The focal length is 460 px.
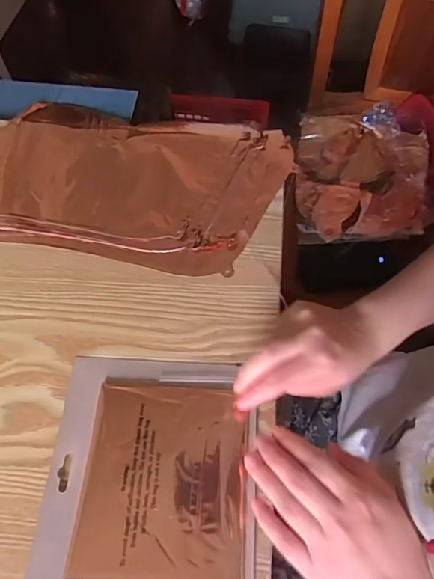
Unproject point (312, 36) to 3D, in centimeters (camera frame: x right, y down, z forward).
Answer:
(40.5, -107.7, 193.0)

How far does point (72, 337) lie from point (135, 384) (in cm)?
7.7

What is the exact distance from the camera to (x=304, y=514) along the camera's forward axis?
32.6 cm

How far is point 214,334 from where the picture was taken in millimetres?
436

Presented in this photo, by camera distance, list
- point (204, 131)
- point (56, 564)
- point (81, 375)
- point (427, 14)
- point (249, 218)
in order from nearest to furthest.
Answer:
point (56, 564), point (81, 375), point (249, 218), point (204, 131), point (427, 14)

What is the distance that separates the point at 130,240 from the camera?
47.8cm

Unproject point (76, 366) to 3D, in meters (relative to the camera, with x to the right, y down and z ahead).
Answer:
(-0.127, 0.070, 0.421)

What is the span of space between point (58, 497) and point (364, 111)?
93.6cm

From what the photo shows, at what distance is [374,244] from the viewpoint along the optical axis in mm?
852

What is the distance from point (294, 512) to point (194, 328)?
0.582 feet

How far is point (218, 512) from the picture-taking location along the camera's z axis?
0.367 m

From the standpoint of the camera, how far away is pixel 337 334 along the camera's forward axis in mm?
371

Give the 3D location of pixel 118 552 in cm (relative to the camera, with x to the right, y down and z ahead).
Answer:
(-7.3, 19.3, 35.0)

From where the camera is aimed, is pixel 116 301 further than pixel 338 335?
Yes

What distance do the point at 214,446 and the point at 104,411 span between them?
0.097 m

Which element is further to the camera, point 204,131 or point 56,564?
point 204,131

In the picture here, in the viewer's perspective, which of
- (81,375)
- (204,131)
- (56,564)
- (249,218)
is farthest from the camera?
(204,131)

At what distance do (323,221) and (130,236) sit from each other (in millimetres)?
507

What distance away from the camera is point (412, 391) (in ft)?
1.704

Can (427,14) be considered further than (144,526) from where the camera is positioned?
Yes

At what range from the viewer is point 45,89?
60.4 centimetres

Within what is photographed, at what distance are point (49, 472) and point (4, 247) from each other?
228 mm

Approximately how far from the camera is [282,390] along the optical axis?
1.169 feet
